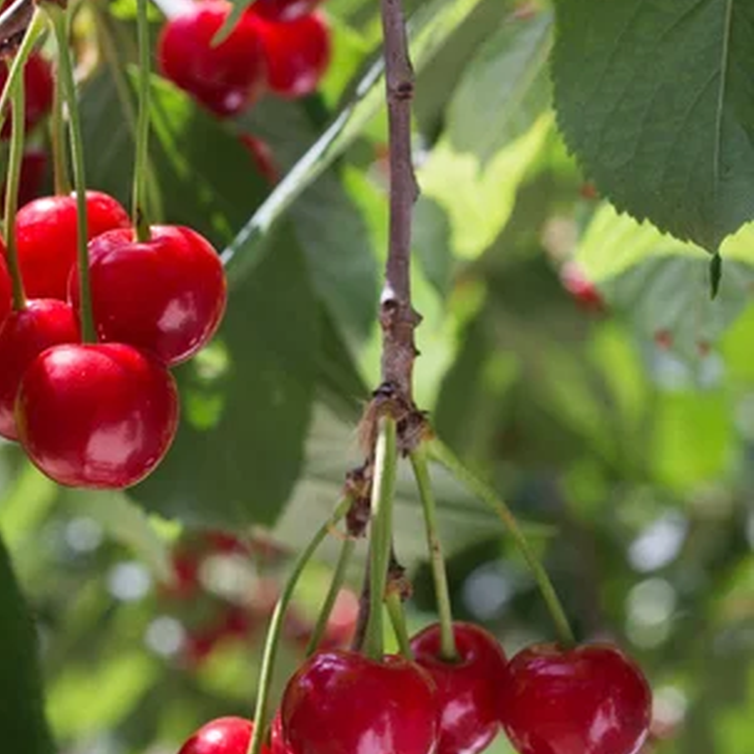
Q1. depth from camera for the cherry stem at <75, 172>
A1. 37.8 centimeters

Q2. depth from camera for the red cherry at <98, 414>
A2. 37.8 centimeters

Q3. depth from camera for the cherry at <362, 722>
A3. 38.2 centimeters

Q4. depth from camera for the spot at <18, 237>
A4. 41.2 centimeters

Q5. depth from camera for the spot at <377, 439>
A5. 39.5 centimeters

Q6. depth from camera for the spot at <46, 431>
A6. 38.1 centimeters

